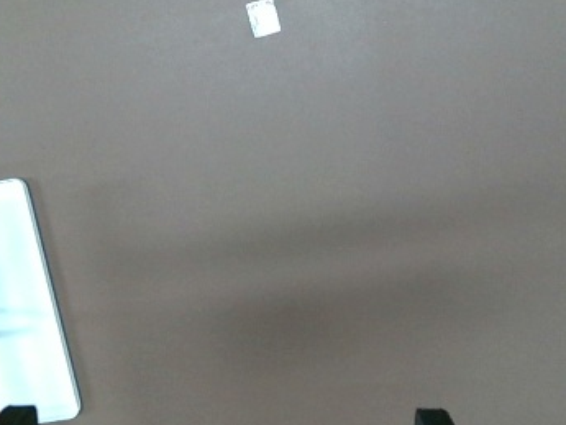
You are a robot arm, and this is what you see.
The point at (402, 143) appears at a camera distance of 0.56 metres.
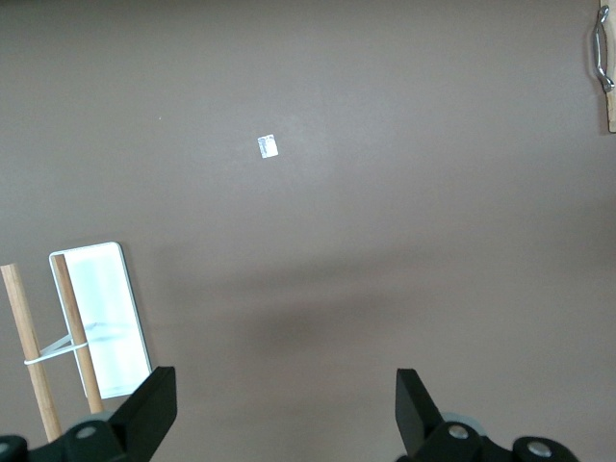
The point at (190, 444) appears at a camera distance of 0.60 metres.
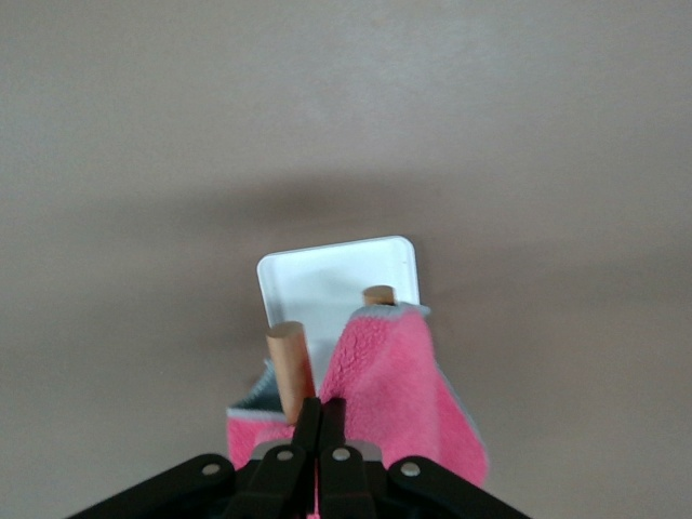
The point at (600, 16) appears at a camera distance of 0.25 metres.
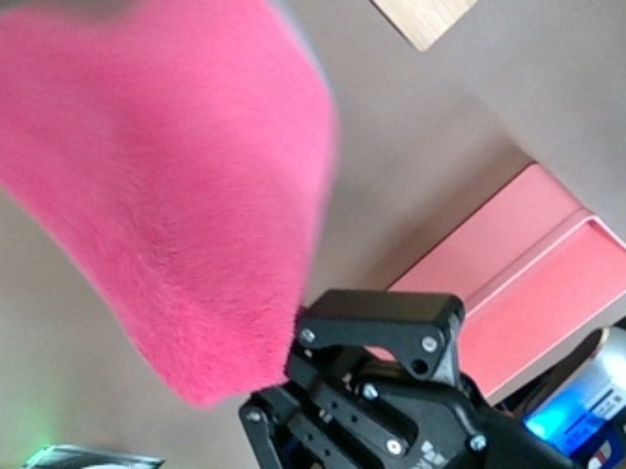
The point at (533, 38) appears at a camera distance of 0.70 metres.
